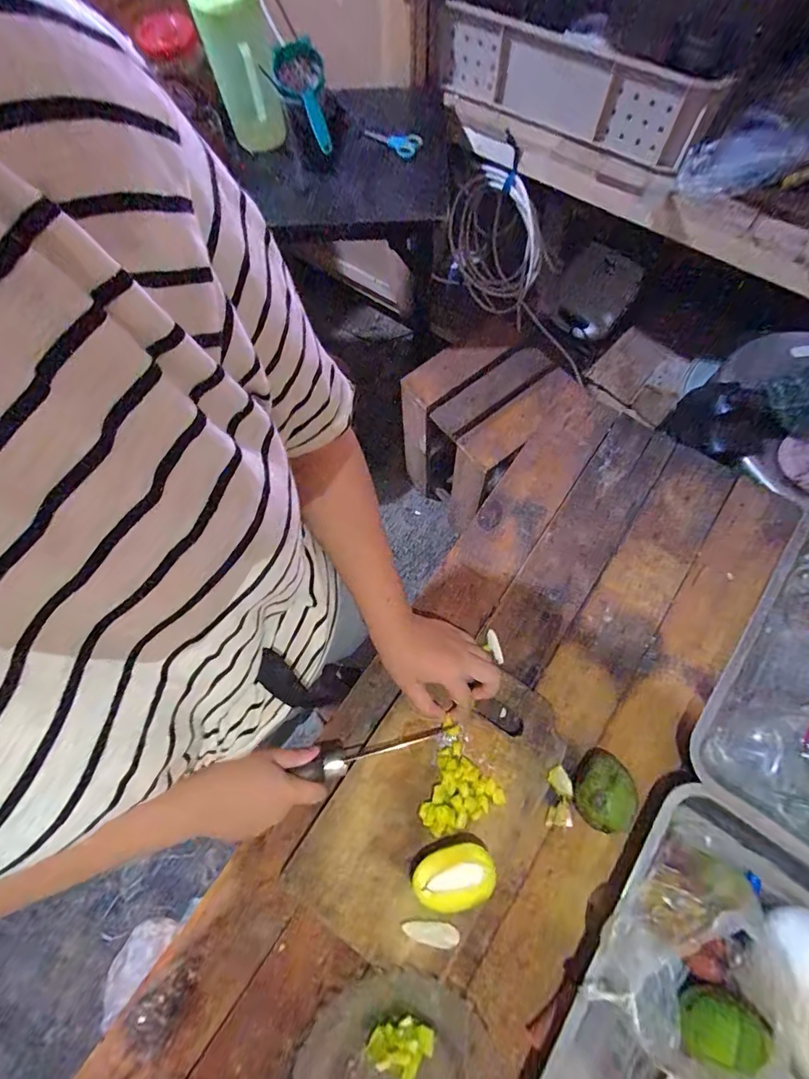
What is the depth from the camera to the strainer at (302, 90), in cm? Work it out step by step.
Opposite edges: (309, 39), (323, 154)
Physical size across the line of sight ≈ 18.4 cm
Apparent size = √((323 − 309)² + (154 − 39)²) = 116 px
Focal length ≈ 450 px
Depth = focal length × physical size ÷ apparent size = 450 × 18.4 ÷ 116 = 71.4 cm
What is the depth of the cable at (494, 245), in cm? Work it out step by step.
Opposite edges: (487, 166), (519, 326)
Physical size across the line of sight ≈ 39.5 cm
Apparent size = √((519 − 487)² + (326 − 166)²) = 163 px
Depth = focal length × physical size ÷ apparent size = 450 × 39.5 ÷ 163 = 109.0 cm
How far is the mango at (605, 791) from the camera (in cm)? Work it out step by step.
Opposite edges: (605, 750), (605, 834)
Physical size across the line of sight ≈ 8.5 cm
Apparent size = 834 − 750 = 84 px
Depth = focal length × physical size ÷ apparent size = 450 × 8.5 ÷ 84 = 45.5 cm
